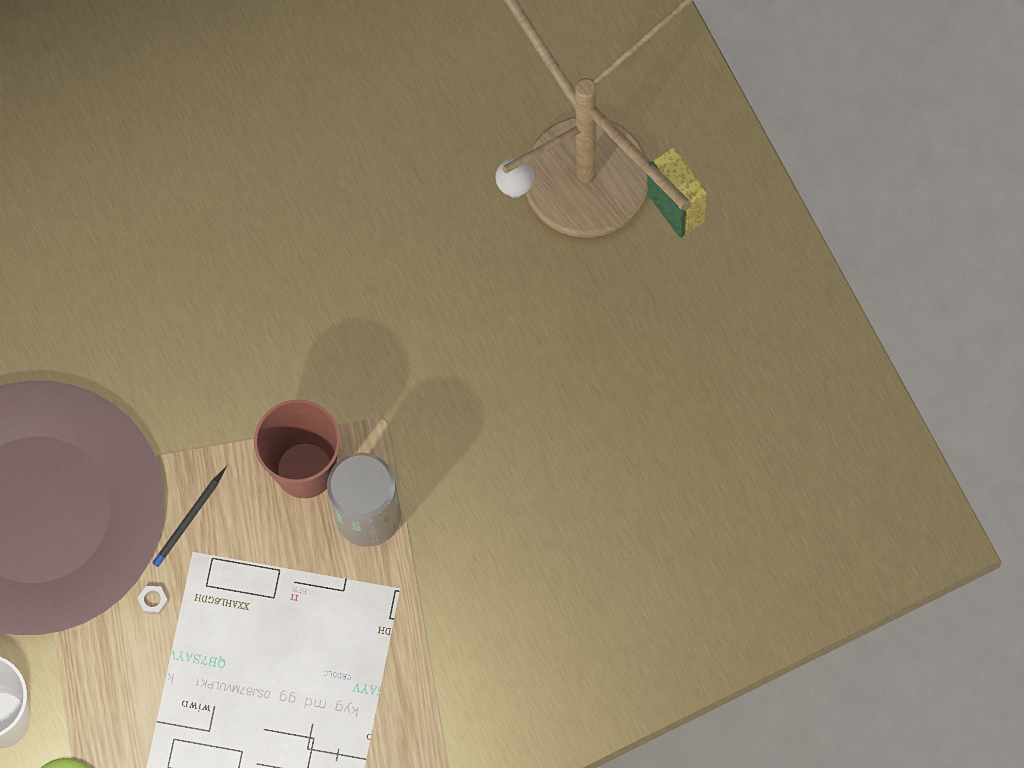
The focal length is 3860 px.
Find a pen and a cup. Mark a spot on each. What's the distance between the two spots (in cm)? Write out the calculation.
Pen: pixel (187, 520), depth ~ 384.0 cm
Cup: pixel (298, 446), depth ~ 386.3 cm
Difference in the image plane ~ 13.1 cm
Depth difference = 386.3 - 384.0 = 2.3 cm
Distance = sqrt(difference in the image plane**2 + depth difference**2) = sqrt(13.1**2 + 2.3**2) = 13.3 cm
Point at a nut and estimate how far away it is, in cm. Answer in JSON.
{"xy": [157, 608], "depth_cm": 381.0}
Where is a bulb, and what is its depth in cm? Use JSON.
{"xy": [515, 179], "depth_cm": 376.0}
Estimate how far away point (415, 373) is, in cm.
388.8
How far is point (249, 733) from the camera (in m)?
3.786
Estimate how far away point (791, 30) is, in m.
4.733
